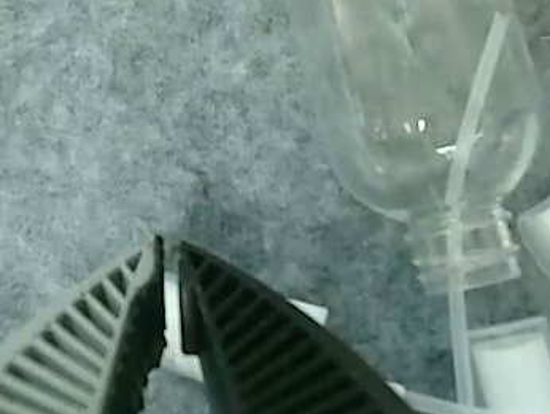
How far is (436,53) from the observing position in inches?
5.40

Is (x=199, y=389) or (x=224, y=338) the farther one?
(x=199, y=389)

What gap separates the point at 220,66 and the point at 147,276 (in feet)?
0.196

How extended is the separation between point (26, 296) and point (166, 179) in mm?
39

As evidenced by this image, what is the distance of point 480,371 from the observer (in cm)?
13.5

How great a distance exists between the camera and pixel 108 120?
0.528 ft

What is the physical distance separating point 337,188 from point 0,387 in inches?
3.29

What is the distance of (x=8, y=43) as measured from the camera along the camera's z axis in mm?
165

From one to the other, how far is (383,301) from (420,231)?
0.020m

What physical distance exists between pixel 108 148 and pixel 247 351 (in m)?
0.071

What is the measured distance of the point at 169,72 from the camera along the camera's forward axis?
163mm

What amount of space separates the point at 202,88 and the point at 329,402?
3.48 inches

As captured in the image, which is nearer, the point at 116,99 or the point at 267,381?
the point at 267,381

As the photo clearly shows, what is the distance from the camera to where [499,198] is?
140mm

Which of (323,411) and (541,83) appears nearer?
(323,411)

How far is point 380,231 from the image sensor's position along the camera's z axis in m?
0.155

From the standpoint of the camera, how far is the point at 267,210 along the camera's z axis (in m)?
0.156

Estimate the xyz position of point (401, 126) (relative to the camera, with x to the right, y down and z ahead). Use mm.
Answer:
(24, -15, 137)

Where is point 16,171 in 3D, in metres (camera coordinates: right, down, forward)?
(-0.058, -0.008, 0.158)

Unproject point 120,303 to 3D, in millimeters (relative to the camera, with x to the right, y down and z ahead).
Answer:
(-25, 16, 117)

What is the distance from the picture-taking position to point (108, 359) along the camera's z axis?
0.102m
